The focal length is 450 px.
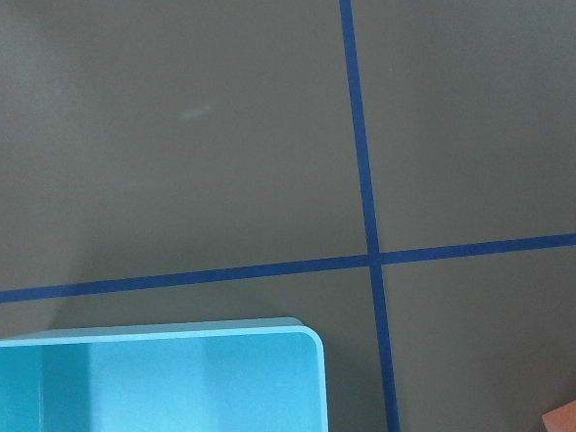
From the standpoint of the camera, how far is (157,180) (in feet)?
1.307

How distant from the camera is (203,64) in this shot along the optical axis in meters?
0.404

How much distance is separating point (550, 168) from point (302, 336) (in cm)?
26.0

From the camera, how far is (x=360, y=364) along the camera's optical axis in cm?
38.8

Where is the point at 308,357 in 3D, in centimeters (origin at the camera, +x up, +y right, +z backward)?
(-12.0, 1.7, -38.6)

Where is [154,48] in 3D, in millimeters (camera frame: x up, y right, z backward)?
(150, -119, -405)

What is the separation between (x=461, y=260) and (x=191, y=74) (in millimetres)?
287

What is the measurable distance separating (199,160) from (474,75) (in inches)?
10.00

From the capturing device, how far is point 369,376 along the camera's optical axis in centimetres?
38.7

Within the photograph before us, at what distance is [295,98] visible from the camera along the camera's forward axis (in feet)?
1.317

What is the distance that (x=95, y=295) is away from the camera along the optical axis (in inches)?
15.48

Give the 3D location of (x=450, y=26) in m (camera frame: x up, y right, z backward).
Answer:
(0.168, 0.144, -0.404)

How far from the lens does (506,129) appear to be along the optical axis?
39.9 cm

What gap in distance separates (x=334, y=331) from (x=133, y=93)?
27.3 centimetres

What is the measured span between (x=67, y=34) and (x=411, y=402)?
17.40 inches

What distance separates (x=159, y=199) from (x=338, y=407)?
0.773 ft

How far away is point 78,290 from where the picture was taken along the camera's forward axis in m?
0.394

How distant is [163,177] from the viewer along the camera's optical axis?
0.398m
